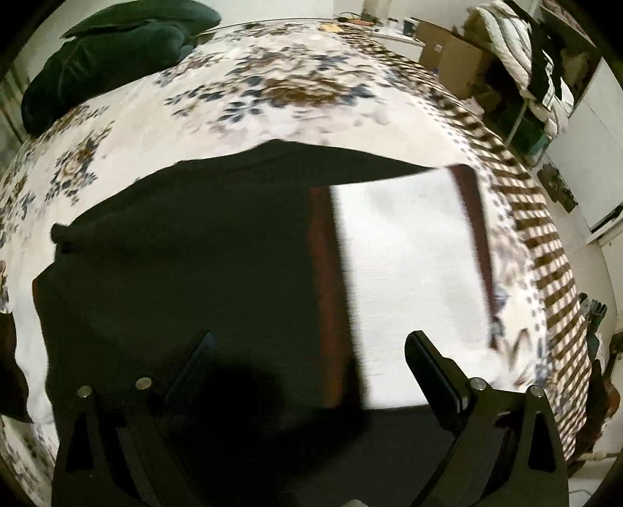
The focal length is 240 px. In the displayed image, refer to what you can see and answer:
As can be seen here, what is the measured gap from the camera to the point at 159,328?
0.172 m

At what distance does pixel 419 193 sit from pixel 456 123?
28.9 cm

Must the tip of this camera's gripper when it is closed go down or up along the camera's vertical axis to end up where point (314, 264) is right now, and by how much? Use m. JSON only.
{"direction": "up", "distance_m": 0.037}

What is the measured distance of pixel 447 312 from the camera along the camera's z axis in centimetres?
19.0

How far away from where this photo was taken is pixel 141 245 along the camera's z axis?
0.667 feet

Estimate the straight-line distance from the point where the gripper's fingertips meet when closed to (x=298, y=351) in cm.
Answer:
5.5

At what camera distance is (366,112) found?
0.327 meters

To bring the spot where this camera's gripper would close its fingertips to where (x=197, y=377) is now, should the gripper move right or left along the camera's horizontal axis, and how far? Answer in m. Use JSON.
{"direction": "left", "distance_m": 0.048}

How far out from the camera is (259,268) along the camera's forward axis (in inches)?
7.91

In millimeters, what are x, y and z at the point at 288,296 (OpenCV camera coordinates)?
(-18, 26, 192)

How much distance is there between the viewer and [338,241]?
0.216 meters

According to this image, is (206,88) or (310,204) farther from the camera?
(206,88)

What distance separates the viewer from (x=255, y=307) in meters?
0.187

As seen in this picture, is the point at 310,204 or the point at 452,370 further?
the point at 310,204

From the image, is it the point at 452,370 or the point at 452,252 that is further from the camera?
the point at 452,252

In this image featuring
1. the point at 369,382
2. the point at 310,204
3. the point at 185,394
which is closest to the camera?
the point at 185,394

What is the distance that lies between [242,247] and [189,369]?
0.472 ft

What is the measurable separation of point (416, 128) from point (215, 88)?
0.396m

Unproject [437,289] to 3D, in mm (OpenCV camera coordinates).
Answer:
(117, 23, 200)

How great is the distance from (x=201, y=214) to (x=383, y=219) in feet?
0.605

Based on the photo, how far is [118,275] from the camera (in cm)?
19.0

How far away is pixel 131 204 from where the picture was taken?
230mm

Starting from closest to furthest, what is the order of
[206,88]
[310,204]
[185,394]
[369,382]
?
[185,394] < [369,382] < [310,204] < [206,88]

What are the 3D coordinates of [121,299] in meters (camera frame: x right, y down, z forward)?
(-0.186, 0.034, 0.180)

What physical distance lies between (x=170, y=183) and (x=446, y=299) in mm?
328

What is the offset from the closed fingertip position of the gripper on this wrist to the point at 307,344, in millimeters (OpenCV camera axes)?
(-4, 25, 47)

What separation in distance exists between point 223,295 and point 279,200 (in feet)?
0.355
